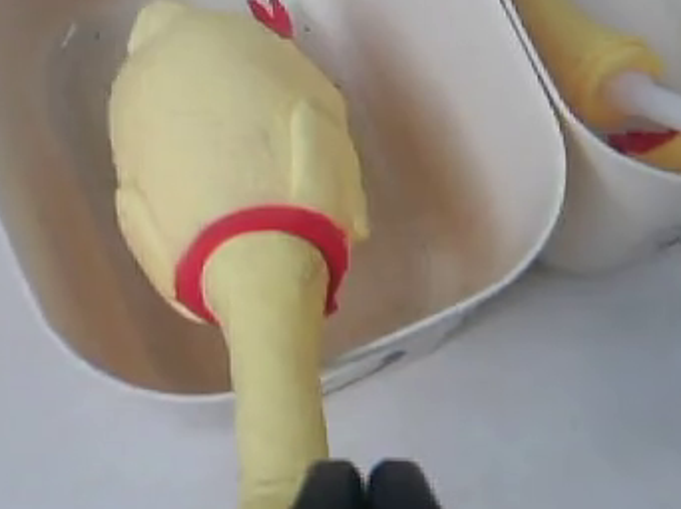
<question>What's the z-distance of pixel column 389, row 229 from the camera?</question>
<answer>45.2 cm</answer>
<question>I want to know how far pixel column 462, row 138 is from the camera.</question>
<answer>40.7 cm</answer>
<question>From where this photo was taken, how far away is pixel column 251, row 185?</question>
<answer>29.5 cm</answer>
<question>Give me the range from the camera to pixel column 70, row 398.</question>
<answer>42.6 cm</answer>
